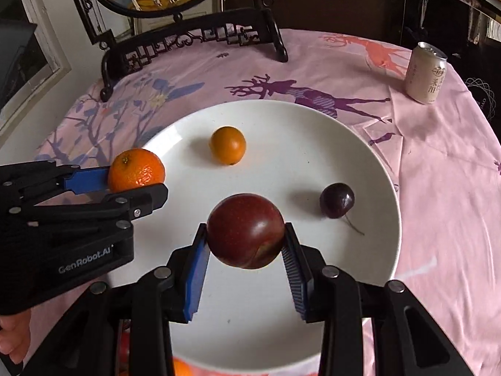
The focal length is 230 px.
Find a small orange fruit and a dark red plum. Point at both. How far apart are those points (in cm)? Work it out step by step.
Small orange fruit: pixel (228, 145), depth ≈ 21.0 cm
Dark red plum: pixel (246, 236), depth ≈ 9.6 cm
Gap across the image ≈ 5.5 cm
Depth gap = 21.0 - 9.6 = 11.4 cm
Straight-line distance = √(gap across the image² + depth gap²) = √(5.5² + 11.4²) = 12.7 cm
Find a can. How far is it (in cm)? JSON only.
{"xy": [426, 73], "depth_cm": 23.0}
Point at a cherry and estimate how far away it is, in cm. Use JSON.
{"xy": [337, 199], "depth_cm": 16.9}
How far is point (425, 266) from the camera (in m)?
0.14
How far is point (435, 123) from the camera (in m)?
0.23
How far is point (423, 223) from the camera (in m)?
0.17
